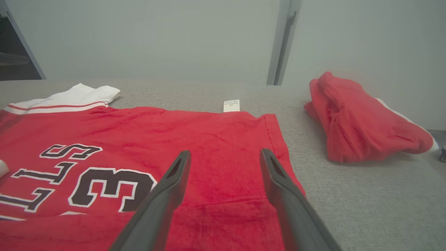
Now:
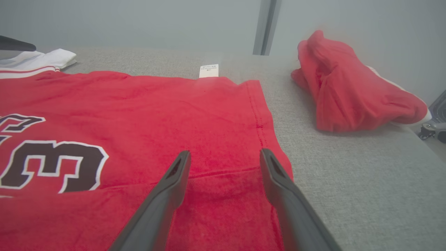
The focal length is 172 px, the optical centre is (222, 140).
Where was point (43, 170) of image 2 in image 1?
[105, 192]
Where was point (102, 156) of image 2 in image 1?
[152, 182]
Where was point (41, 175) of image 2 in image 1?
[103, 196]
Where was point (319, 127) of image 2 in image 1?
[330, 157]
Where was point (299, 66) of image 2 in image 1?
[310, 100]
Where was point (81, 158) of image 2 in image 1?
[136, 183]
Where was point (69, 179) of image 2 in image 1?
[126, 200]
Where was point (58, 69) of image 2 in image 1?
[107, 103]
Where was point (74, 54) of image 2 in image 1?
[119, 90]
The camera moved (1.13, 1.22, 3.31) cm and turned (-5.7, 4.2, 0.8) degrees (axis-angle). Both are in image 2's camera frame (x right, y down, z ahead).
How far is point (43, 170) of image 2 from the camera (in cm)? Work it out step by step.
Same point in image 1: (105, 192)
Lens distortion: too large to triangulate
Depth ≈ 12.0 cm
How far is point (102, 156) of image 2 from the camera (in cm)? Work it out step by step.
Same point in image 1: (152, 182)
Lens distortion: small
With the camera's turn undone = (152, 182) rotated by (5.7, -4.2, -0.8) degrees = (139, 166)
Disparity in x = 139 − 102 = 37 px
Pixels from centre = 139 − 222 = -83 px
Depth = (focal length × move right − pixels from centre × move ahead) ÷ disparity = (172 × 1.13 − (-83) × 3.31) ÷ 37 = (194.36 − (-274.73)) ÷ 37 = 469.09 ÷ 37 = 12.7 cm
